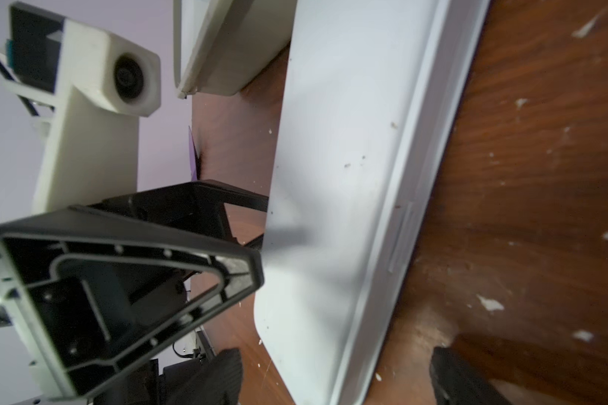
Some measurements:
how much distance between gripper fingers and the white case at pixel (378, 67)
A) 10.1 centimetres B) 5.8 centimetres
A)
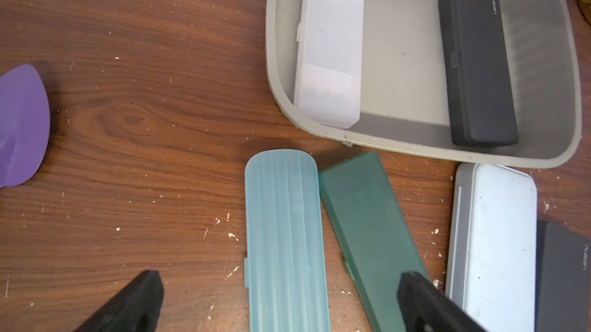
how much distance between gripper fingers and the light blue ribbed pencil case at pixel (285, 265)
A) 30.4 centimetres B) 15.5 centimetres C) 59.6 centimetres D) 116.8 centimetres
B)
